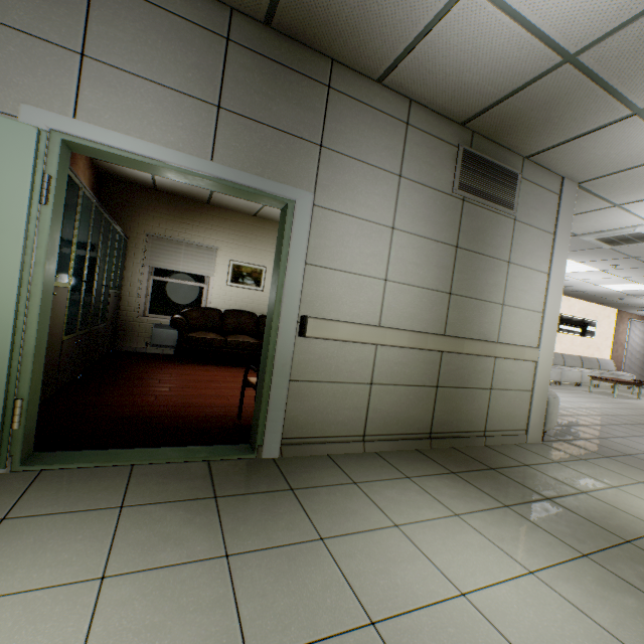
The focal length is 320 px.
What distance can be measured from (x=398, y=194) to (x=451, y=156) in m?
0.78

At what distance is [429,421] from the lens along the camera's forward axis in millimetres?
3338

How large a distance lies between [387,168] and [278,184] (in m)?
1.08

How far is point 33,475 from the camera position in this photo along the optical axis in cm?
196

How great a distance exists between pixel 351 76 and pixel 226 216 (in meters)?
5.01

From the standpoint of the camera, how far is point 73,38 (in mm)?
1967

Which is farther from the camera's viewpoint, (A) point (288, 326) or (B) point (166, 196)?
(B) point (166, 196)

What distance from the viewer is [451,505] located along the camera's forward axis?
227 cm

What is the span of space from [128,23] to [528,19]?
2.59 meters

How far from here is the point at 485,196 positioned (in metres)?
3.43

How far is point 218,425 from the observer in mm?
3193

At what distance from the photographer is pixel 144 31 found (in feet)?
6.93

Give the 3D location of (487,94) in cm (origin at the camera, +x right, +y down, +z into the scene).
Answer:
(143, -196, 277)

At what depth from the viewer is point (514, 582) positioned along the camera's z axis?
1.62 metres

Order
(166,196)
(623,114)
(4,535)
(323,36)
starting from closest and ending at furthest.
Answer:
1. (4,535)
2. (323,36)
3. (623,114)
4. (166,196)

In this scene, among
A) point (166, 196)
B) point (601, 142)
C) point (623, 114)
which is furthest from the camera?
point (166, 196)

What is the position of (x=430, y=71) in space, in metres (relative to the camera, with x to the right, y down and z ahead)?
(0.88, -2.04, 2.62)

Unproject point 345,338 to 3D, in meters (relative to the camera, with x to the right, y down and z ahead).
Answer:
(0.21, 0.15, 2.81)

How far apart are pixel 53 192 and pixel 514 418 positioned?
15.8 ft

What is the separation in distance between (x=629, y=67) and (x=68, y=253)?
4881mm

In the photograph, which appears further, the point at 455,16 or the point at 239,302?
the point at 239,302

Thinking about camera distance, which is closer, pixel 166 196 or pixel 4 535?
pixel 4 535

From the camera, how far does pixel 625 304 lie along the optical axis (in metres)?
12.4
